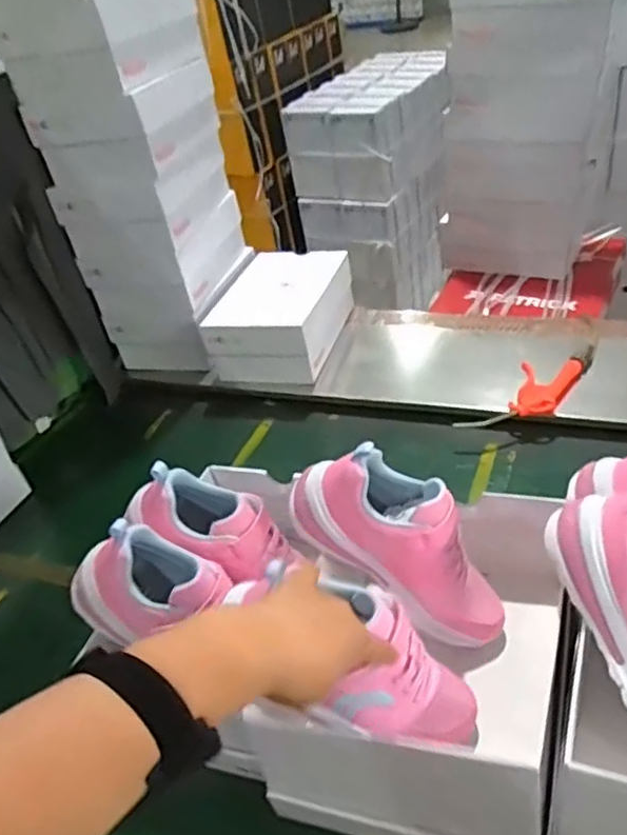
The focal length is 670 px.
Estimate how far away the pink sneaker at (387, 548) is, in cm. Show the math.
Edges: (295, 476), (502, 634)
Actual size across the view ≈ 24.7 cm
Size in pixels = √((502 − 295)² + (634 − 476)²) = 260 px
Distance = focal length × actual size ÷ size in pixels = 670 × 24.7 ÷ 260 = 63.6 cm
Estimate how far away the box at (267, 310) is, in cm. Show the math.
Edges: (201, 321), (348, 320)
Actual size across the view ≈ 24.4 cm
Size in pixels = √((348 − 201)² + (321 − 320)²) = 147 px
Distance = focal length × actual size ÷ size in pixels = 670 × 24.4 ÷ 147 = 111.2 cm
